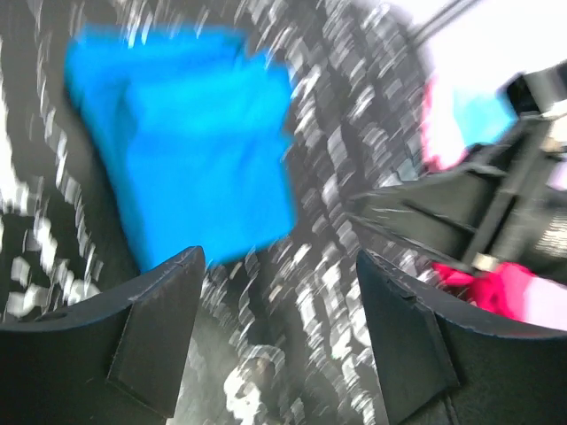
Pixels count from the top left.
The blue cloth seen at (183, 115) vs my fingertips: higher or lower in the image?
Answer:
Higher.
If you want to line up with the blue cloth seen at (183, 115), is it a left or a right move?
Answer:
Left.
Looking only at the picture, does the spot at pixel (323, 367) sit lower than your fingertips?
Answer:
Yes.
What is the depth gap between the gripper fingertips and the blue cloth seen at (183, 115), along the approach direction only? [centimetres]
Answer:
Roughly 17.5 cm.
